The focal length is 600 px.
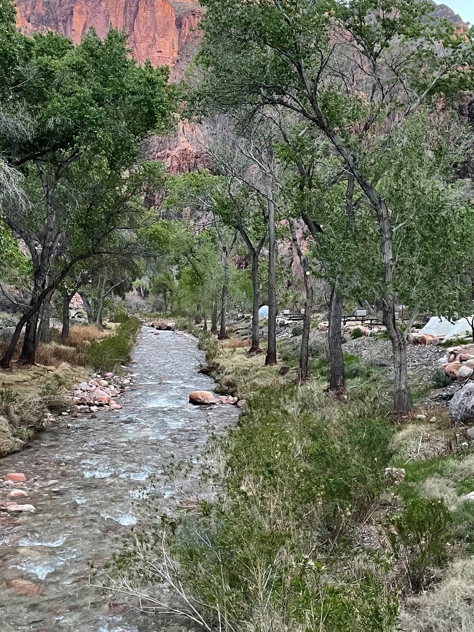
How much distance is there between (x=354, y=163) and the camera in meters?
13.0

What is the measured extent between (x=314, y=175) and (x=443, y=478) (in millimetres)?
11435

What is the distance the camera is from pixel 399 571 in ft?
20.1

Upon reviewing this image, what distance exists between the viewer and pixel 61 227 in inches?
789

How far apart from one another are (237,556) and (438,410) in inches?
336

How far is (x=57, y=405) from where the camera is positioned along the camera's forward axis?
1625 cm

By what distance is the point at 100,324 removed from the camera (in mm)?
40861

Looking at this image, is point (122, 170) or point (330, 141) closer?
point (330, 141)

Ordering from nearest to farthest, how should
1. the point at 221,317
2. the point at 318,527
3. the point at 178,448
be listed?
1. the point at 318,527
2. the point at 178,448
3. the point at 221,317

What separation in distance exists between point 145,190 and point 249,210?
378 inches

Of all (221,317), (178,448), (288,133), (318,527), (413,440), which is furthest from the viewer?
(221,317)

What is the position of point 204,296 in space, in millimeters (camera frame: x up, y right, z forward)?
(1720, -2769, 49762)

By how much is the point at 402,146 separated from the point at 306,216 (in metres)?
3.04

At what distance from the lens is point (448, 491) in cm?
824

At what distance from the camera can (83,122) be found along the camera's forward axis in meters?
15.4

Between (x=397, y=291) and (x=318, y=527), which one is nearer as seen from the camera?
(x=318, y=527)

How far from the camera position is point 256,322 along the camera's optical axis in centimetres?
2828

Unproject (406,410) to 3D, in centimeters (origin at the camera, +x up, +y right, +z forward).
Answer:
(-191, 347, 1283)

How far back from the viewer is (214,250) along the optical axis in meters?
45.8

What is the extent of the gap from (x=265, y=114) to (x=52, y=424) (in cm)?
1010

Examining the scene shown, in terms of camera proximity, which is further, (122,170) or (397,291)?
(122,170)

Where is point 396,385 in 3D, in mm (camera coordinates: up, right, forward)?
(-1436, 3342, 13059)

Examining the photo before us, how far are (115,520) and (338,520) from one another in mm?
3207
